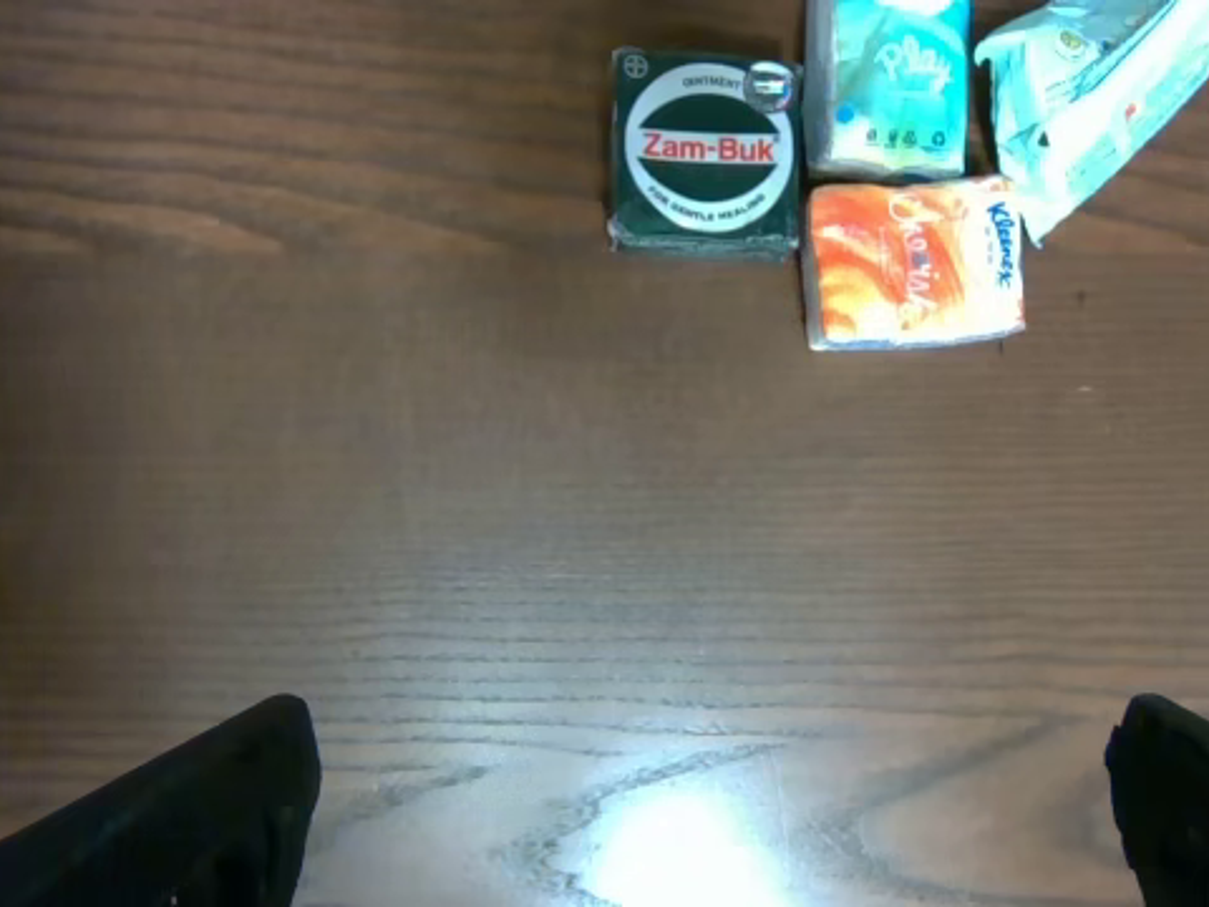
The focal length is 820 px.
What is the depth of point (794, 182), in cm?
27.3
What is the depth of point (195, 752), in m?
0.08
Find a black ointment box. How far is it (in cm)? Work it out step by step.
Position in the image: (706, 104)
Edge pixels: (703, 254), (709, 53)
Size in the image = sqrt((709 - 703)^2 + (254 - 53)^2) = 201 px
Real size: about 6.6 cm
Distance from the camera = focal length * real size / size in the image = 820 * 6.6 / 201 = 26.9 cm
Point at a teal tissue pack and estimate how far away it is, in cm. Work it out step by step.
Position in the image: (885, 61)
Edge pixels: (807, 90), (968, 90)
Size in the image = 968 - 807 = 161 px
Real size: about 5.3 cm
Distance from the camera = focal length * real size / size in the image = 820 * 5.3 / 161 = 27.0 cm
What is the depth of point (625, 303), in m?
0.29
